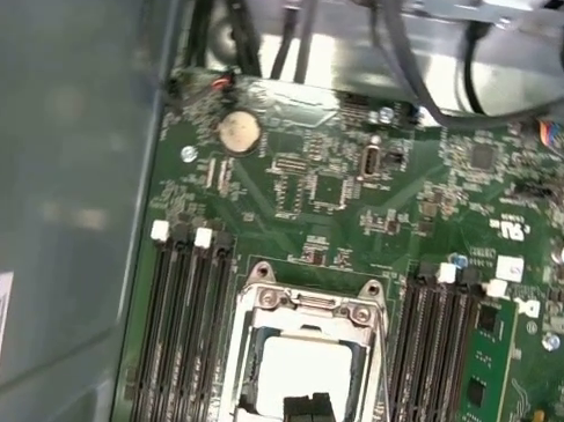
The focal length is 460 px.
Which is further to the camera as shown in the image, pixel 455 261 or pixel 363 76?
pixel 363 76

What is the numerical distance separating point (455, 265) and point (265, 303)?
0.298 feet

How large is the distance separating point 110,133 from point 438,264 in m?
0.155

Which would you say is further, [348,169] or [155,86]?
[348,169]

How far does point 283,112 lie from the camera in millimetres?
234

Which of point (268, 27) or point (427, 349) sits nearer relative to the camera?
point (427, 349)

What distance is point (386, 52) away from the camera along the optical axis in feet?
0.822

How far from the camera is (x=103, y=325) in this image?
0.201 meters

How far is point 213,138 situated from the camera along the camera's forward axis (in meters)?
0.233

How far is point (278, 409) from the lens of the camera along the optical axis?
0.215 metres

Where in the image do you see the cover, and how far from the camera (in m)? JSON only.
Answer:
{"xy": [314, 303], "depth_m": 0.222}

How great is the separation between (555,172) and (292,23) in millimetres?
157

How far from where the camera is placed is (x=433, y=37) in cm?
25.1

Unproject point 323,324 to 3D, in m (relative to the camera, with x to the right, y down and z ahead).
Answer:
(0.020, 0.055, 0.219)

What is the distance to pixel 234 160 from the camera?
232 millimetres

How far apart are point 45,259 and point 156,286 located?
84mm

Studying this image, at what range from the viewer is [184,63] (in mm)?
245

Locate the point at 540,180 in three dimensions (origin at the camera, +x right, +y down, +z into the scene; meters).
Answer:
(0.130, -0.015, 0.231)

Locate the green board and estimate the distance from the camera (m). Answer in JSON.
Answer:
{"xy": [320, 193], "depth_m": 0.231}
